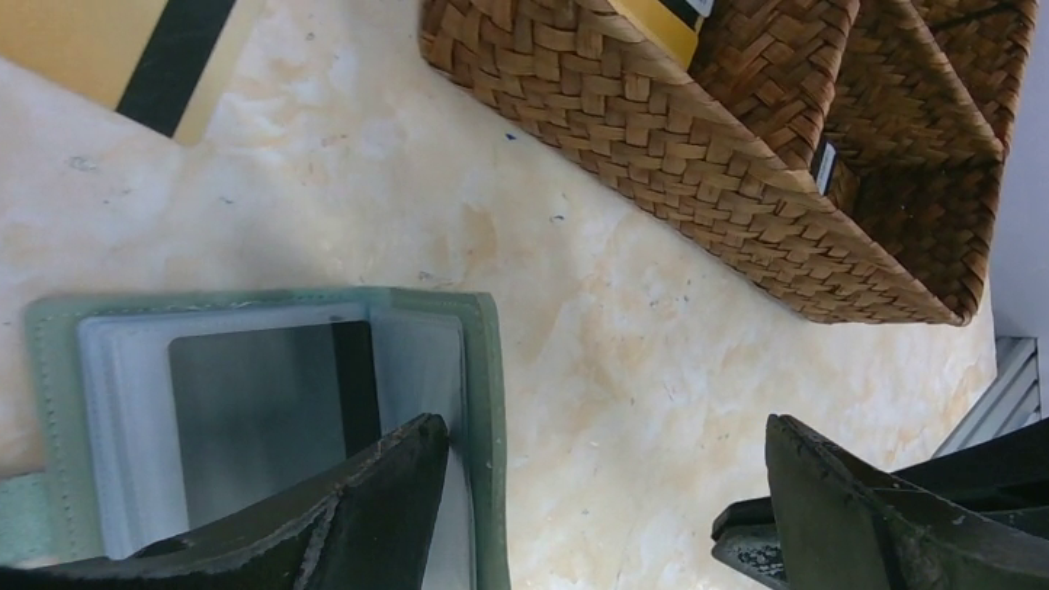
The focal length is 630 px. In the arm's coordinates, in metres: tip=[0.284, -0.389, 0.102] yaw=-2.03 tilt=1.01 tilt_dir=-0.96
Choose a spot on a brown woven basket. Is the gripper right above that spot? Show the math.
Brown woven basket: pixel (818, 66)
Spot straight below the gripper: (448, 397)
Offset right in the picture ~ 0.100 m
Offset up in the picture ~ 0.115 m
Picture right, in the arm's axes = (cos(yaw), sin(yaw)) = (cos(-2.03), sin(-2.03)) = (-0.443, -0.896)
Picture up, in the arm's axes = (-sin(yaw), cos(yaw)) = (0.896, -0.443)
Move = offset right * picture right + offset up * picture up = 0.100 * (-0.443, -0.896) + 0.115 * (0.896, -0.443) = (0.059, -0.141) m
Goal = tip + move = (0.284, -0.389) + (0.059, -0.141) = (0.343, -0.530) m
Distance to move = sqrt(0.059**2 + (-0.141)**2) = 0.153 m
Lined up (within 0.02 m)? 0.153 >= 0.02, so no
